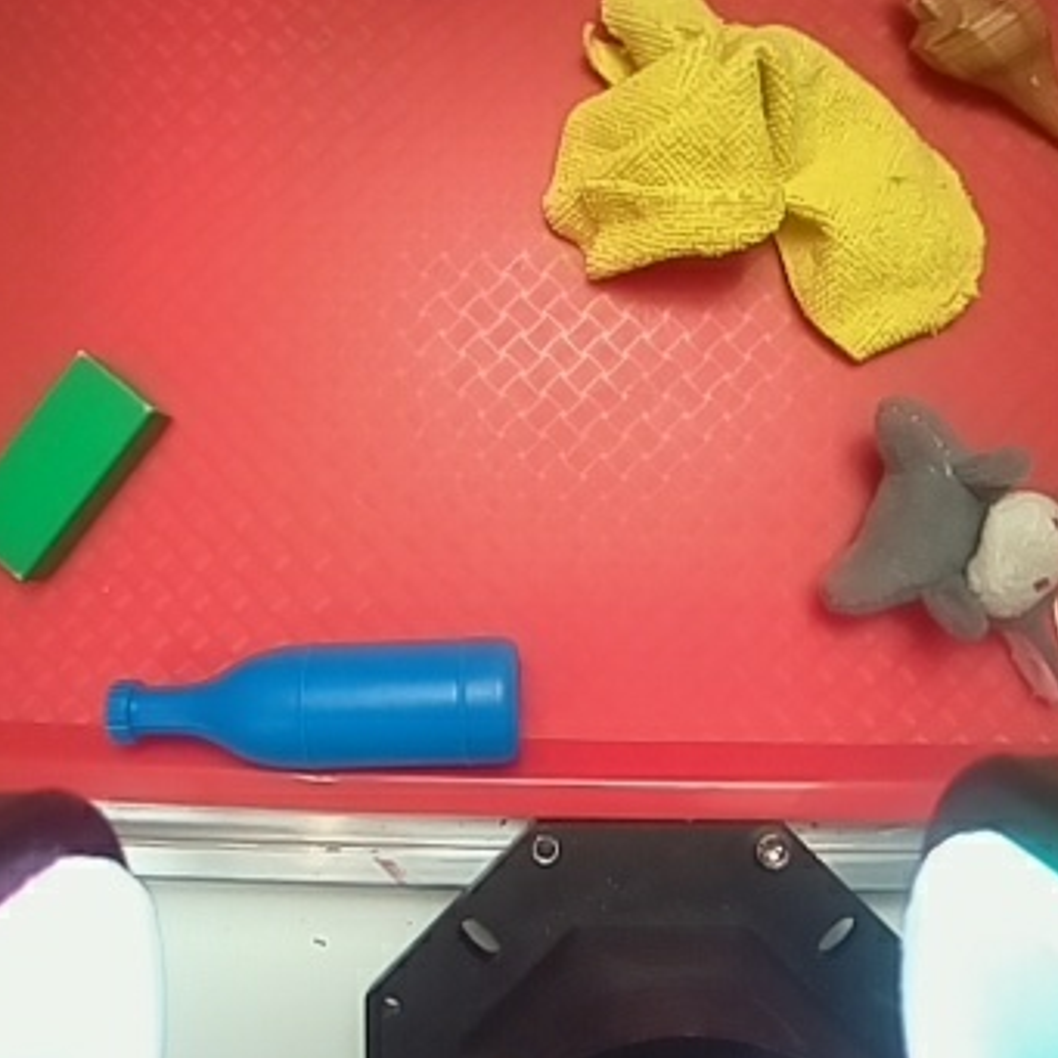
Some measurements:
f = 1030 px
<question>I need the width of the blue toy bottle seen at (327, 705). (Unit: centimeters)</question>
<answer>3.1 cm</answer>
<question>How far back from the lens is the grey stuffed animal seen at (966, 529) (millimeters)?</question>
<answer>266 mm</answer>
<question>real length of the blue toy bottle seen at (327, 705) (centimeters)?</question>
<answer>11.4 cm</answer>
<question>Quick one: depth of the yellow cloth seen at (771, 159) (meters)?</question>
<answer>0.269 m</answer>
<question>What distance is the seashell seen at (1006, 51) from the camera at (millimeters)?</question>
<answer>288 mm</answer>
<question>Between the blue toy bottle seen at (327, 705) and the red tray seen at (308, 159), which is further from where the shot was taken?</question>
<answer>the red tray</answer>
